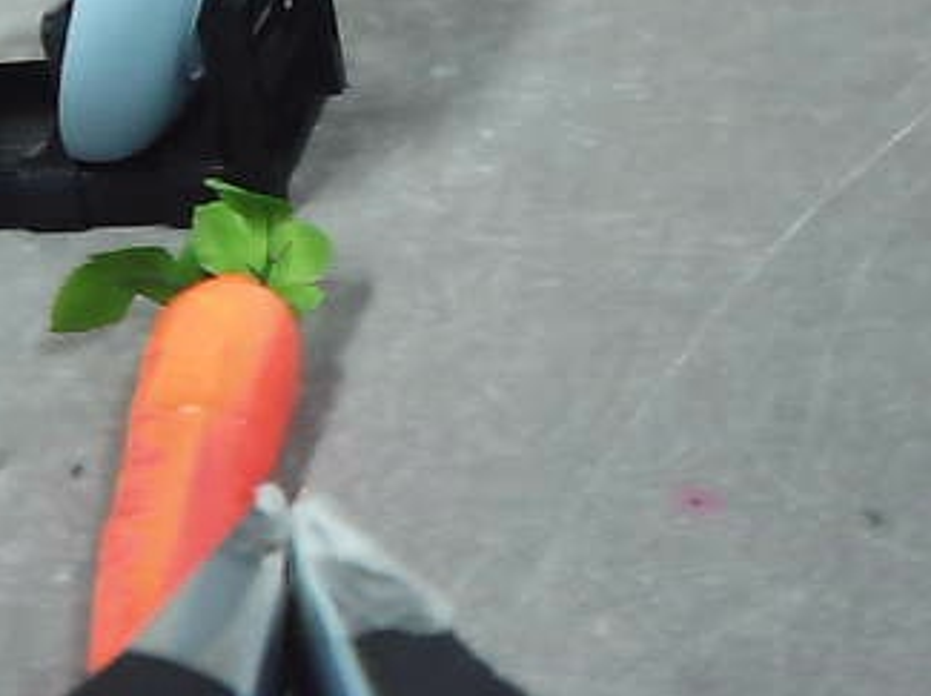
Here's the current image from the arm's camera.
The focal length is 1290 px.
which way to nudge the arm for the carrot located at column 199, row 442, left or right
Left, judging by the image.
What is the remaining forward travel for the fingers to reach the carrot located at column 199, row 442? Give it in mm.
Roughly 154 millimetres.
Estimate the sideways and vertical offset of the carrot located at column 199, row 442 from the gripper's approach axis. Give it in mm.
The gripper should go 21 millimetres left and 72 millimetres down.
